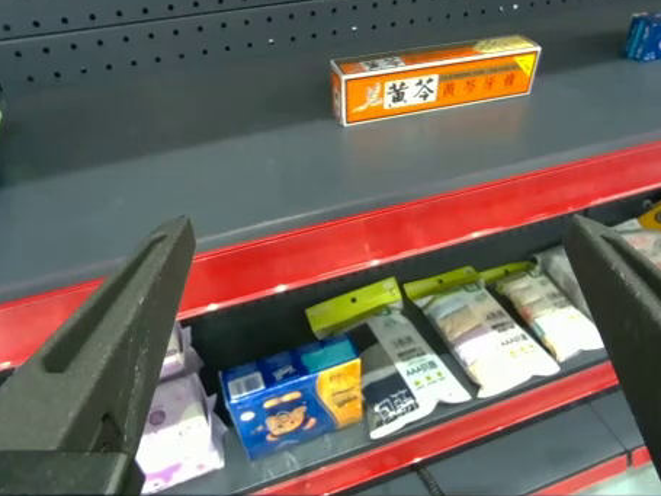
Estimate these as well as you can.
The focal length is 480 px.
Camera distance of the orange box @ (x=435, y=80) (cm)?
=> Maybe 41.4 centimetres.
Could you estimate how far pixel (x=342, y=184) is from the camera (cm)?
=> Approximately 35.1 centimetres.
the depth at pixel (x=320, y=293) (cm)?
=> 80.1 centimetres from the camera.
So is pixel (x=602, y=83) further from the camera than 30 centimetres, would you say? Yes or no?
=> Yes
